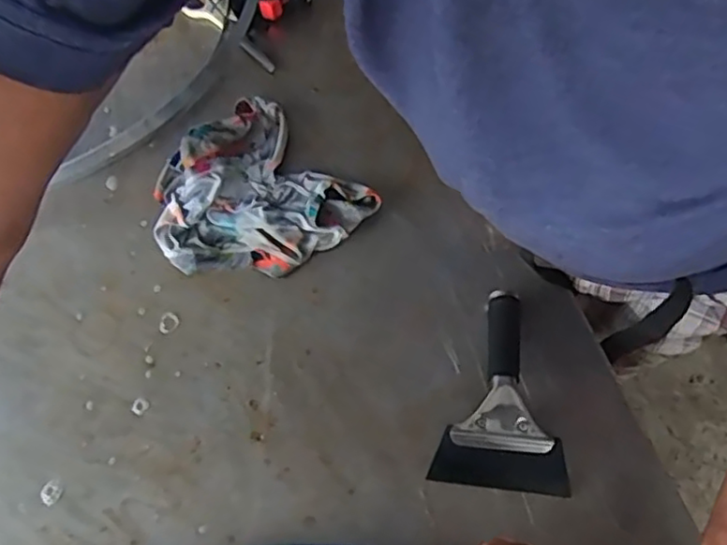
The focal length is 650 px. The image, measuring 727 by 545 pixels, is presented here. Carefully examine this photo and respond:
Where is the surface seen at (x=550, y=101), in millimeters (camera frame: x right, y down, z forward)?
(92, -84, 317)

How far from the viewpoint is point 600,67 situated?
11.01 inches

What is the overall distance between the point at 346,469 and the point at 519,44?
41.5 cm

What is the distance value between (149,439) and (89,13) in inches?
17.55

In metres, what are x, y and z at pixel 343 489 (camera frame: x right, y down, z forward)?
(-0.018, 0.191, 0.573)

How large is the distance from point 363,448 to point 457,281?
0.187m

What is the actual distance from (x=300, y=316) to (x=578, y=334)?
27.6cm

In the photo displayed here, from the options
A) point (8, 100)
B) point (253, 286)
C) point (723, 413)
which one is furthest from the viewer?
point (723, 413)

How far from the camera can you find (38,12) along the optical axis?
23.4cm

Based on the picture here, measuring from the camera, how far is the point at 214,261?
657 mm

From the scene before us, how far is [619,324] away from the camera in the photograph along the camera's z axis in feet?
2.197

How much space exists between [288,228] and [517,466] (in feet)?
1.035

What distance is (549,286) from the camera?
0.645 m

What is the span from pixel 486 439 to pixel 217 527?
24.6 cm

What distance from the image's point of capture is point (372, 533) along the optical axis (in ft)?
1.829

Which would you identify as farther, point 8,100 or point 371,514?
point 371,514

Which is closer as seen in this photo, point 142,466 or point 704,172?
point 704,172

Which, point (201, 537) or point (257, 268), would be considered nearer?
point (201, 537)

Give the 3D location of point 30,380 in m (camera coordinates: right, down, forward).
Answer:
(-0.312, 0.102, 0.616)

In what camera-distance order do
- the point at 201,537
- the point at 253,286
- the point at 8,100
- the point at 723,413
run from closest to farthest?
1. the point at 8,100
2. the point at 201,537
3. the point at 253,286
4. the point at 723,413

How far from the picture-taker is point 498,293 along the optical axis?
623 mm

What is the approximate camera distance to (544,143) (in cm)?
35.9

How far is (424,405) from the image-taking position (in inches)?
23.45
